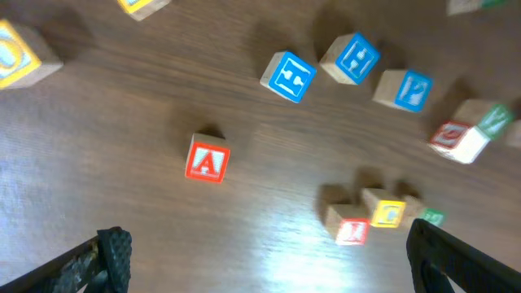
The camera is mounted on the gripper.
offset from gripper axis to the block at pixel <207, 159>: left: 41 millimeters / down: 29 millimeters
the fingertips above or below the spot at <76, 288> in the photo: above
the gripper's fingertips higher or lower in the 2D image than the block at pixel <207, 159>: lower
